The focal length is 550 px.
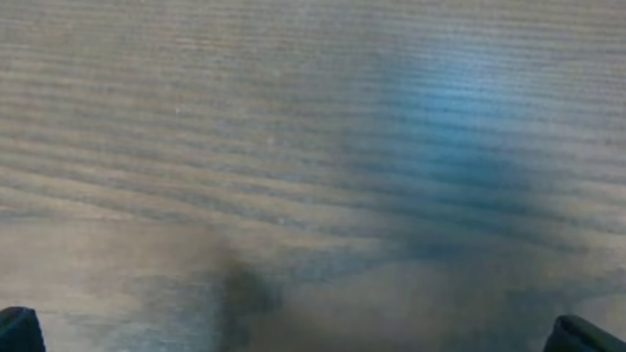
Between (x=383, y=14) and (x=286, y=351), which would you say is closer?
(x=286, y=351)

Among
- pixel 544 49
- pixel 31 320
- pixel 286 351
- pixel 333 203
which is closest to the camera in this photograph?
pixel 31 320

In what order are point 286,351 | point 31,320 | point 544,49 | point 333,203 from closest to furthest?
point 31,320, point 286,351, point 333,203, point 544,49

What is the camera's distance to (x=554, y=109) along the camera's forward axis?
206 millimetres

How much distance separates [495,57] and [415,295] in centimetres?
10.1

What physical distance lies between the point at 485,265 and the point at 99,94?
15.9 cm

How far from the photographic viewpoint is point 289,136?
0.205m

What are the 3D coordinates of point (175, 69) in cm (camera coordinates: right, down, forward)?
(-5.7, -4.4, 22.0)

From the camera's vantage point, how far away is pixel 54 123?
0.211 m

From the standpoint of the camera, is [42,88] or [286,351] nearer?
[286,351]

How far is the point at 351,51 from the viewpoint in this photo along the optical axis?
0.723 ft

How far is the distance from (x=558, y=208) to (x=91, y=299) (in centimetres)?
16.1

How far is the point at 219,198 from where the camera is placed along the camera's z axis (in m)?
0.195

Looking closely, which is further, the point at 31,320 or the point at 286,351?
the point at 286,351

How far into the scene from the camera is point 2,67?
224 mm

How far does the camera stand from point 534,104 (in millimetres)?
207

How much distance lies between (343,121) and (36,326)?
0.443 feet

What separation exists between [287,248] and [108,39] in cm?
12.3

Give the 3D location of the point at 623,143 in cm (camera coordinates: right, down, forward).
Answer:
(11.1, -1.2, 19.9)

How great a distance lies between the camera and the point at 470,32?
0.222 m

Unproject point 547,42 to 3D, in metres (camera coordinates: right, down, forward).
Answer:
(0.094, -0.054, 0.219)

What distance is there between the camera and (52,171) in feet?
0.662
